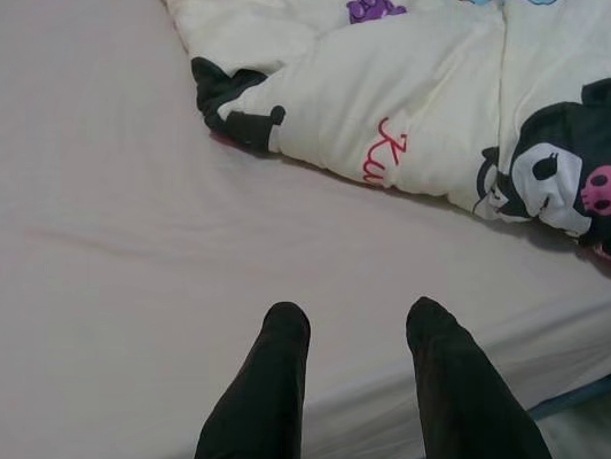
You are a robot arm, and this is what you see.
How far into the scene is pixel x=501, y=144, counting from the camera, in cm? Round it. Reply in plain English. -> The depth of pixel x=501, y=144 is 39 cm.
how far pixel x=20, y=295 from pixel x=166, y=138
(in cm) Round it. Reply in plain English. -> The 3D distance between pixel x=20, y=295 and pixel x=166, y=138 comes to 22 cm.
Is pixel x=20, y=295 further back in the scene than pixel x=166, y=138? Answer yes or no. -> no
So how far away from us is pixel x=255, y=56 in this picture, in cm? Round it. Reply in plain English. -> Pixel x=255, y=56 lies at roughly 51 cm from the camera.
